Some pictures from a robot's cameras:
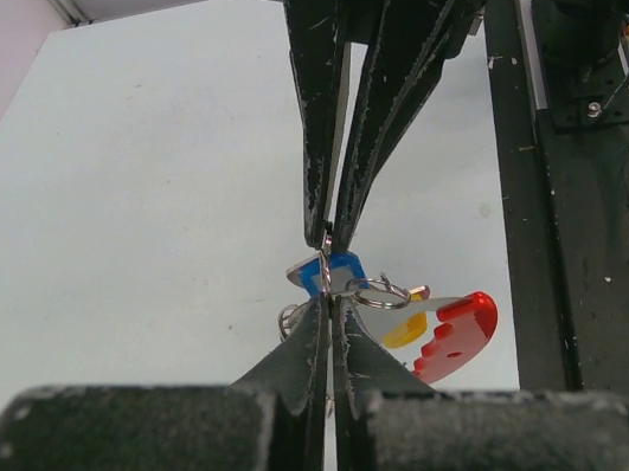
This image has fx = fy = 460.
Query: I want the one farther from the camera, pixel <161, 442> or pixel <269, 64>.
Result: Pixel <269, 64> is deeper.
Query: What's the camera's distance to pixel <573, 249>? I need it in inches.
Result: 14.8 inches from the camera.
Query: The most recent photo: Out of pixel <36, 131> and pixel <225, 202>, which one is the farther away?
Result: Pixel <36, 131>, it's more distant.
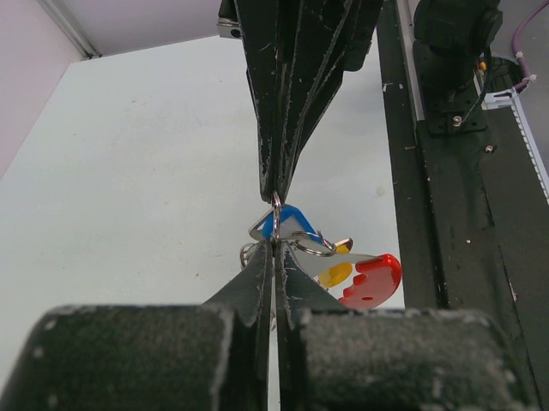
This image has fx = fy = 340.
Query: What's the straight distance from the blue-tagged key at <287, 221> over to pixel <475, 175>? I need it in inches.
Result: I get 13.3 inches.
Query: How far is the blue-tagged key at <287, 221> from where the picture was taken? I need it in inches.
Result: Estimated at 6.9 inches.
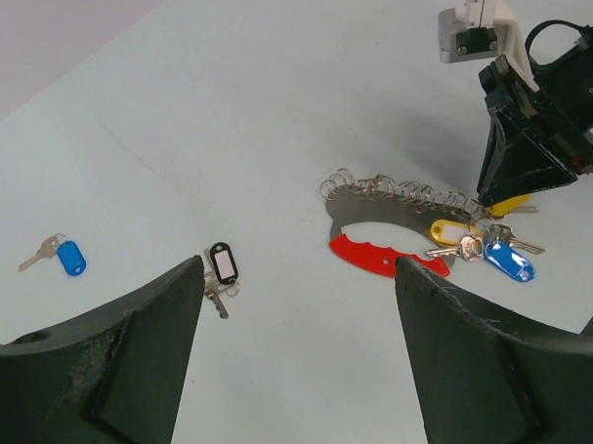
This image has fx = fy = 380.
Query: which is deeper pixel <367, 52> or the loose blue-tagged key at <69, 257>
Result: It's pixel <367, 52>.
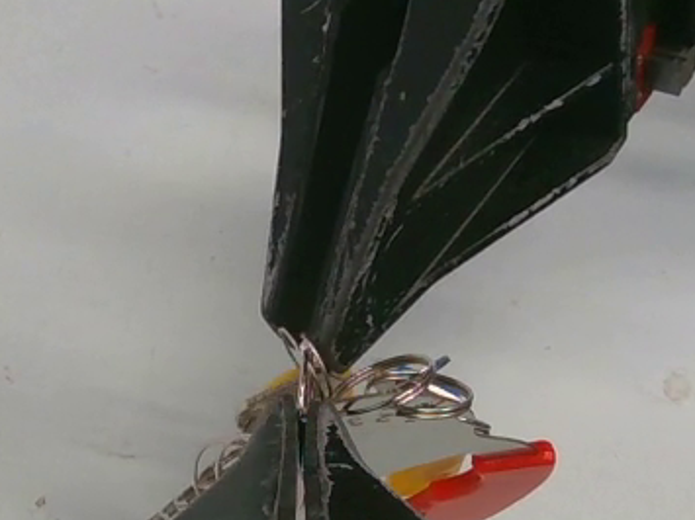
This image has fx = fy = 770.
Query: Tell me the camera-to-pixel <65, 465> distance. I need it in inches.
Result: The camera is 11.5 inches from pixel <65, 465>.
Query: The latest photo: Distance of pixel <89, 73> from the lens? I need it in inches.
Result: 16.0 inches or so.
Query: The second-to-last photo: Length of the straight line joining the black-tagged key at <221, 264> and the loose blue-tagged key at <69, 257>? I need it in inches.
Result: approx 7.1 inches
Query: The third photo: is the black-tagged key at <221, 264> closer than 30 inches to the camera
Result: Yes.
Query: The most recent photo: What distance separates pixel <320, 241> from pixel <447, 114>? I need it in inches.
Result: approx 1.4 inches
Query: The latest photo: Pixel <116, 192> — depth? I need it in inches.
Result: Pixel <116, 192> sits about 14.3 inches away.
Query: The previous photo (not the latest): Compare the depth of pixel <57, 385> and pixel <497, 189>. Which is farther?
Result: That's pixel <497, 189>.
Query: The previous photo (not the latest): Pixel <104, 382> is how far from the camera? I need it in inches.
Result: Roughly 3.0 inches.
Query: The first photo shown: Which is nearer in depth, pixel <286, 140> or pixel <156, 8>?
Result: Pixel <286, 140> sits closer.
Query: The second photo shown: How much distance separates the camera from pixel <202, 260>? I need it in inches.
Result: The depth is 17.3 inches.
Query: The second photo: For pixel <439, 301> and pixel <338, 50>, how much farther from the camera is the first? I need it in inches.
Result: Pixel <439, 301> is farther by 7.6 inches.
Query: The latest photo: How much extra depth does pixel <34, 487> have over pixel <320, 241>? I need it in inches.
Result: By about 5.1 inches.
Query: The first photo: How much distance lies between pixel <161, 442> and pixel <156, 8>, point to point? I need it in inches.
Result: The distance is about 38.0 inches.
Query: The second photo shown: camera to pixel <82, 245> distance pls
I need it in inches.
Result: 19.7 inches, roughly.
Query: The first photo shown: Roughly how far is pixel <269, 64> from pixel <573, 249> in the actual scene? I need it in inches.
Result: 17.1 inches
